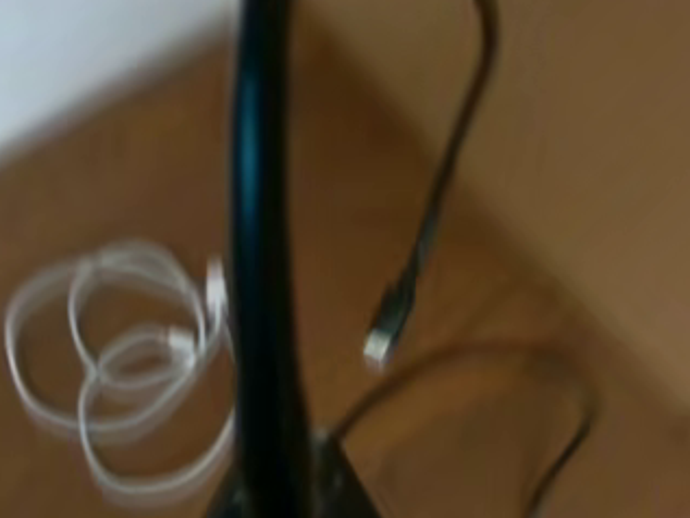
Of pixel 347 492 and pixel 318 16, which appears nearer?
pixel 347 492

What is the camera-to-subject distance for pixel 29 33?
451mm

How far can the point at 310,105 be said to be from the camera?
0.490m

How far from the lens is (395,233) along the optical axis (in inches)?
17.89

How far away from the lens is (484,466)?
40.5 centimetres

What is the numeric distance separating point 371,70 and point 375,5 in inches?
1.99

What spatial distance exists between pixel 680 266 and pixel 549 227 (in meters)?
0.099

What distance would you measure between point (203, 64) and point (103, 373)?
23.2 cm

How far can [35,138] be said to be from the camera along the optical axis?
0.485 metres

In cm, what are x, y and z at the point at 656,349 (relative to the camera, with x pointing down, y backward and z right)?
(5.1, -41.9, 17.4)

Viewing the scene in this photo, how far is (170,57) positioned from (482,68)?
0.246m

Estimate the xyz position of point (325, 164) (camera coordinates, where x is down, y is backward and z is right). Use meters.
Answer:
(-0.063, -0.473, -0.014)

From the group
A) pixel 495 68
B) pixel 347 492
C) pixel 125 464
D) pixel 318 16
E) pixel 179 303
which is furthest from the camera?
pixel 318 16

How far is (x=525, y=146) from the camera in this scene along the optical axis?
40.2 cm

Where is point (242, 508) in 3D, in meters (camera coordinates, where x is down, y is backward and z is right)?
(0.025, -0.072, -0.011)

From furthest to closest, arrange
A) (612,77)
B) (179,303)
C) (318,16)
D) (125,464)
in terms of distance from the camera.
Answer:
(318,16) → (179,303) → (125,464) → (612,77)

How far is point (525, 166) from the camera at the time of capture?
41.7 centimetres

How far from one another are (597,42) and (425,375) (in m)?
0.208

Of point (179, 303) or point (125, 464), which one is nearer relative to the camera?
point (125, 464)

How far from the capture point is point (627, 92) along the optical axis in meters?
0.304

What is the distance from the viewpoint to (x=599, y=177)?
360mm

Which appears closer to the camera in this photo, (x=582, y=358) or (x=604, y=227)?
(x=604, y=227)

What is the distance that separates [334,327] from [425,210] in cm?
9.7
